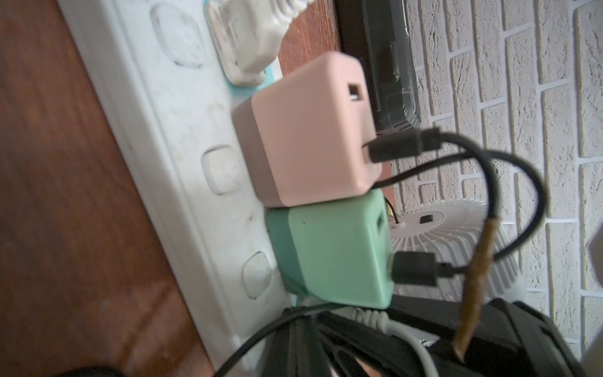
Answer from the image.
quick q: pixel (329, 101) under 0.2 meters from the cam?
=> yes
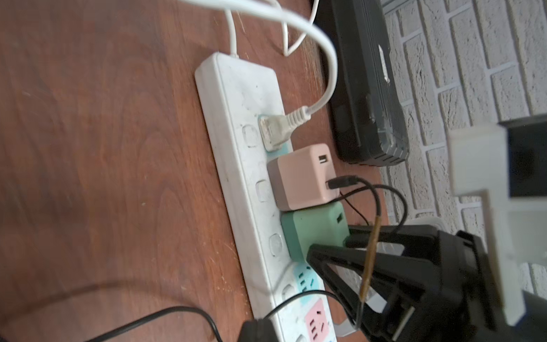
quick q: pixel (150, 263) under 0.17 meters from the cam?
=> yes
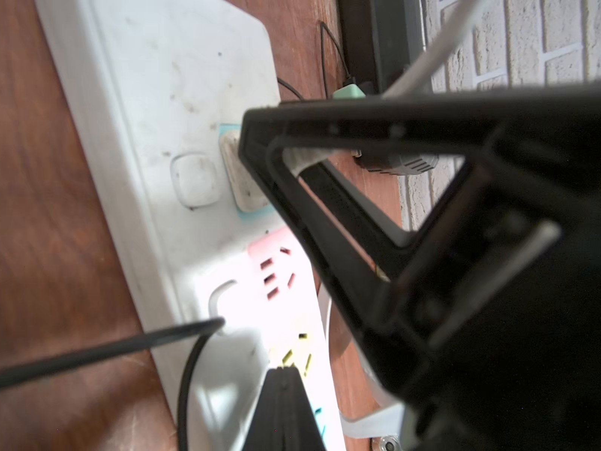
quick q: pixel (171, 267) under 0.04 meters from the cam?
=> no
